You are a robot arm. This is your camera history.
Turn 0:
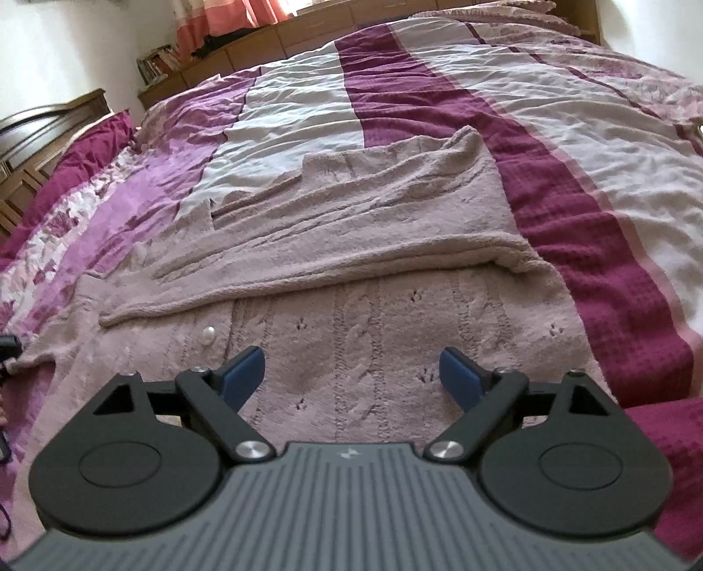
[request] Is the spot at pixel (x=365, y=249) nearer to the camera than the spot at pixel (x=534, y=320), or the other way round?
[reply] the spot at pixel (x=534, y=320)
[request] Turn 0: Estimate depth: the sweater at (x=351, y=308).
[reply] 20.0 cm
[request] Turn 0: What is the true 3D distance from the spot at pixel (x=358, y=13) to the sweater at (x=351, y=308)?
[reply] 242.1 cm
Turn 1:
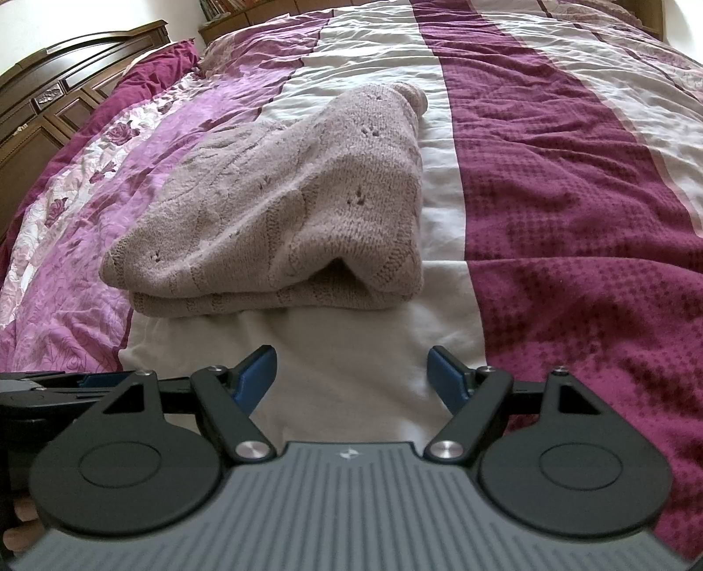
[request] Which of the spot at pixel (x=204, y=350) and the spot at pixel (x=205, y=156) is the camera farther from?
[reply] the spot at pixel (x=205, y=156)
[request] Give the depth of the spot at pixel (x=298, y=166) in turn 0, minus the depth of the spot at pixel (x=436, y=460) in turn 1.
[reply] 34.8 cm
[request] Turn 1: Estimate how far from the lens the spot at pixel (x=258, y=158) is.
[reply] 23.7 cm
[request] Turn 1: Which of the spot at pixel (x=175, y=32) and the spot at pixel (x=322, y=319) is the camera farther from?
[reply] the spot at pixel (x=175, y=32)
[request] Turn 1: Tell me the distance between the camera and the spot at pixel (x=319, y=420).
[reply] 15.5 cm
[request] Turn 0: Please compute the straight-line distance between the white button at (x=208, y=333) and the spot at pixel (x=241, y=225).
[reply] 13.5 cm
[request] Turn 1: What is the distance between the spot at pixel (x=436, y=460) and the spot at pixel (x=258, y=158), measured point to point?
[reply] 23.9 cm
